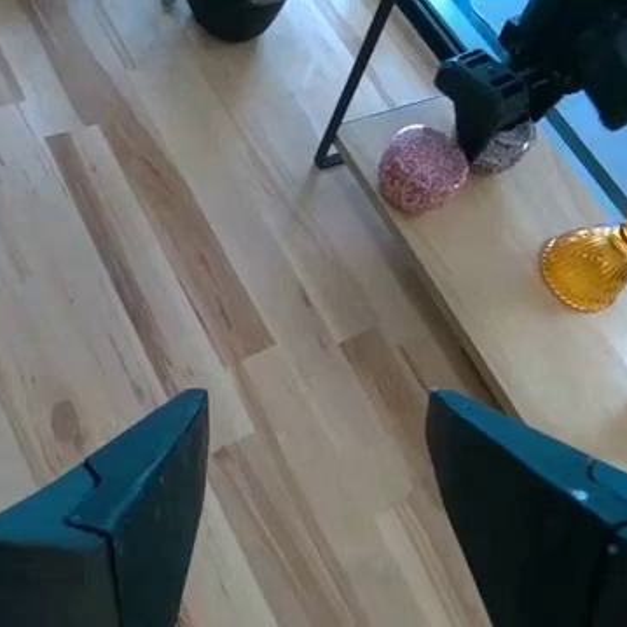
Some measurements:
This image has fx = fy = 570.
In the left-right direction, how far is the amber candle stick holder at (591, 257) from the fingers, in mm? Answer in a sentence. It comes to 232 mm to the right.
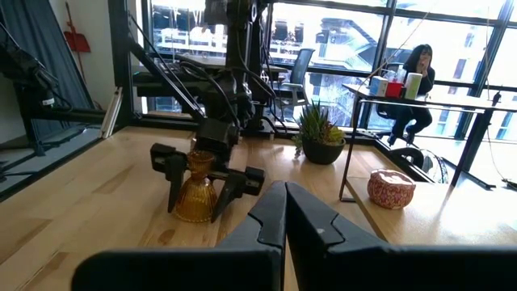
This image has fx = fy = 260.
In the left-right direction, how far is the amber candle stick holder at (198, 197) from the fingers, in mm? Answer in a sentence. It comes to 105 mm to the left.
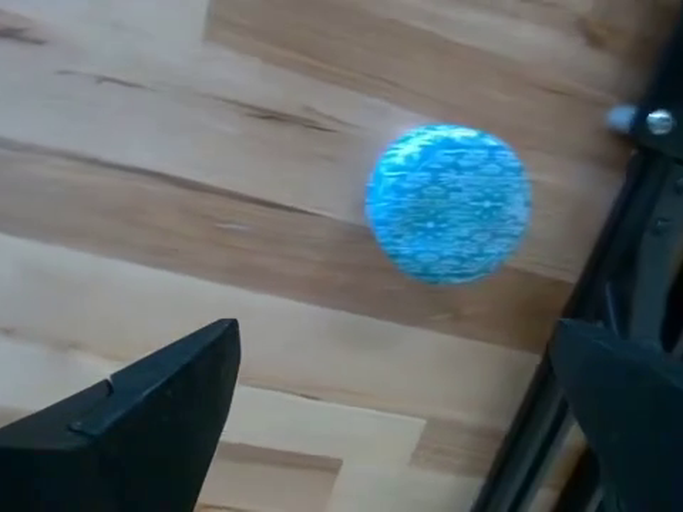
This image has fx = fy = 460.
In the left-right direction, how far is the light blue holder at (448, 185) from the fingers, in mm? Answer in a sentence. It comes to 23 mm to the right.
